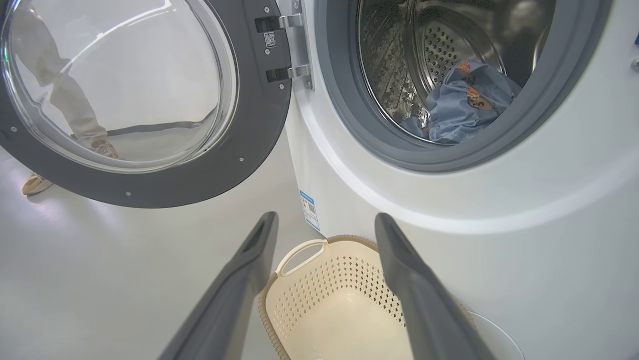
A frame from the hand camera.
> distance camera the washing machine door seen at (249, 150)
0.474 m
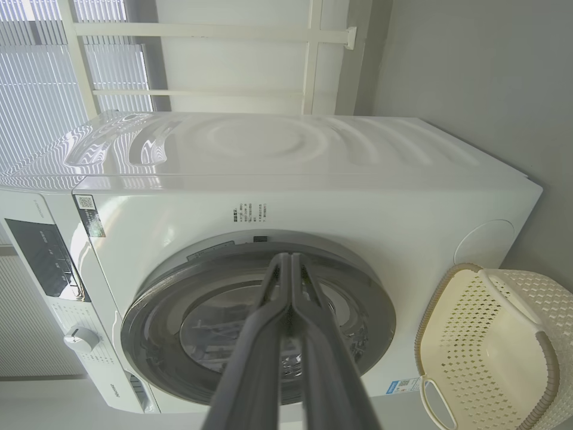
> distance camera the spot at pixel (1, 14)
1.144 m
